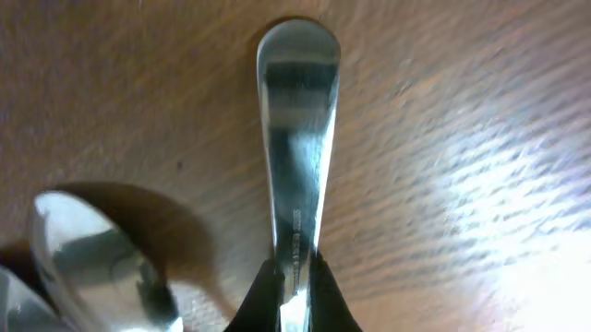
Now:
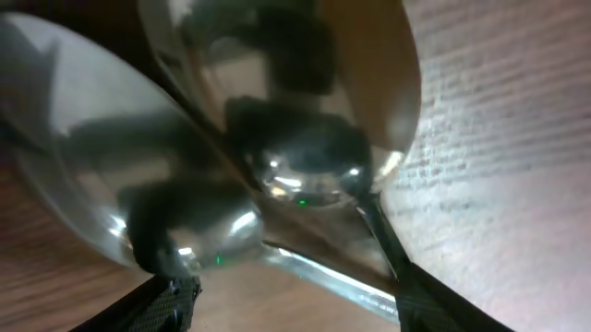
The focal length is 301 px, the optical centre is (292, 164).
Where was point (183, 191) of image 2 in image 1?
out of view
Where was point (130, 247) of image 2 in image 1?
out of view
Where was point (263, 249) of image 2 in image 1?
out of view
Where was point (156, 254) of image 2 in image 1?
out of view
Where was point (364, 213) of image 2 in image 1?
out of view
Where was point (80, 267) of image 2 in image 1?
out of view
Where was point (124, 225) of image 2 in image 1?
out of view
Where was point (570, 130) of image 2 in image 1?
[352, 274]
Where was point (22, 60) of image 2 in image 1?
out of view
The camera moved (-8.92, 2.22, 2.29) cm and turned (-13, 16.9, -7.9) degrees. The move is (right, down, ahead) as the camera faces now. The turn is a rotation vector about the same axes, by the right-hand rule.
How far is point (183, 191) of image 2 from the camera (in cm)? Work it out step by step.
Same point in image 1: out of view, so can't triangulate
Depth ≈ 6.8 cm
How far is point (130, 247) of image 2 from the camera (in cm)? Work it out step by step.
Same point in image 1: out of view, so can't triangulate
Depth ≈ 7.4 cm
